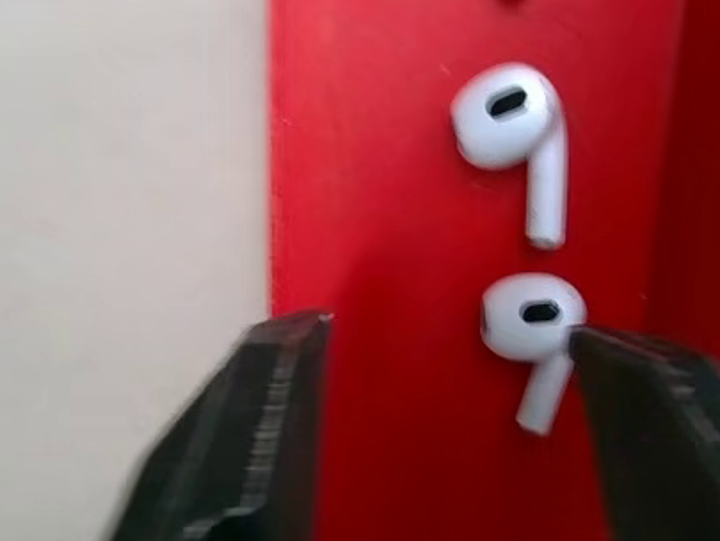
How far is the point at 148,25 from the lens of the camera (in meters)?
0.121

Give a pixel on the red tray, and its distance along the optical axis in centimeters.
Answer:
(358, 104), 12.2 centimeters

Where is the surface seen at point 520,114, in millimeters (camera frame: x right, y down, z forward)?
(26, -25, 112)

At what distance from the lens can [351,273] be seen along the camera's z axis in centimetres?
12.8

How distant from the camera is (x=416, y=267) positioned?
128 mm

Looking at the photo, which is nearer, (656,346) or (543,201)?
(656,346)

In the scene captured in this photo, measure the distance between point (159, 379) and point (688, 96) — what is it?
4.22 inches

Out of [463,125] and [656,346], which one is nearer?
[656,346]

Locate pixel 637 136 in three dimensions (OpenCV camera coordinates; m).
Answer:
(0.050, -0.024, 0.123)

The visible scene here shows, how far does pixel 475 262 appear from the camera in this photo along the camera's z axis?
0.128m

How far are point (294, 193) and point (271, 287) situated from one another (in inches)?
0.70

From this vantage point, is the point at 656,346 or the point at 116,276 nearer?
the point at 656,346

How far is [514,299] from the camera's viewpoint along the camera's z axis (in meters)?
0.120

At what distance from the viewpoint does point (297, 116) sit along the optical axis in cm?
12.3

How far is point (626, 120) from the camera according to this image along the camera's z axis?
0.123m

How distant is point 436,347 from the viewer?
0.130m

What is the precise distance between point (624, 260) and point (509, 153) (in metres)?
0.032

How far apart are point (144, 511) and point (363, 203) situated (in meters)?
0.073
